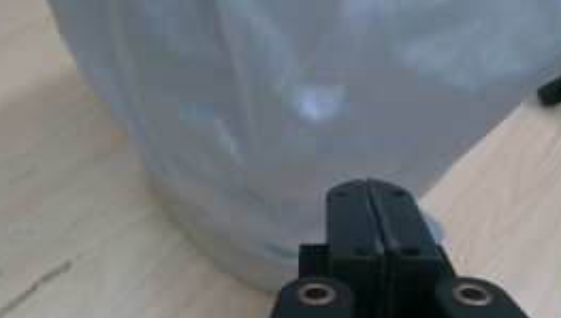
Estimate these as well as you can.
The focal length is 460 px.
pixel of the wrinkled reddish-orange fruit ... Not visible.
range to the bag @ x=331, y=60 ... 4 in.
